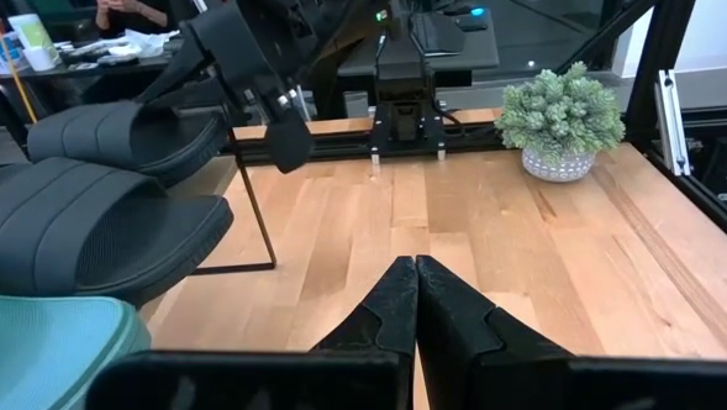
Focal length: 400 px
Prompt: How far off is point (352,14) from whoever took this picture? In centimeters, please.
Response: Approximately 29.6 centimeters

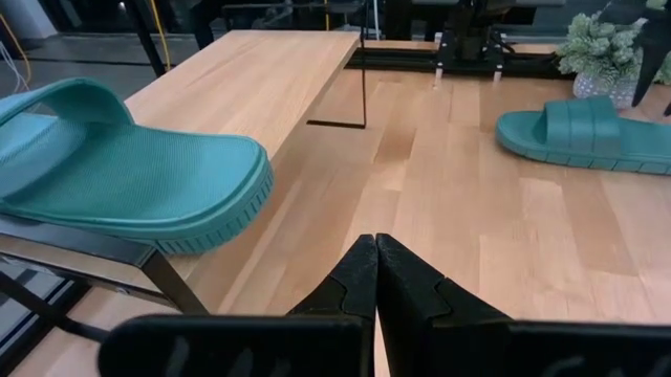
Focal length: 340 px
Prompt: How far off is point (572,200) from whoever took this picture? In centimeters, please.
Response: Approximately 39.2 centimeters

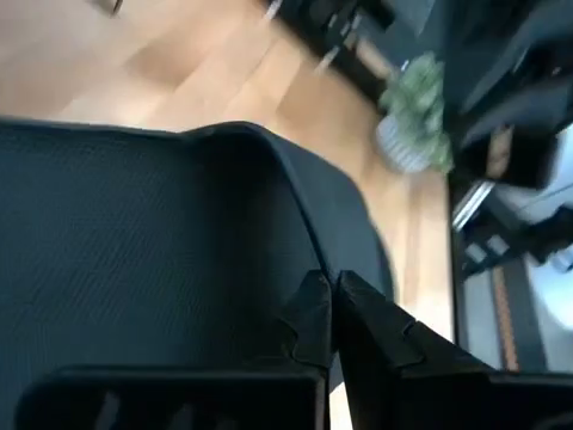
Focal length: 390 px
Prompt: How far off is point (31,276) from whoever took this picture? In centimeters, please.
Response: Approximately 20.1 centimeters

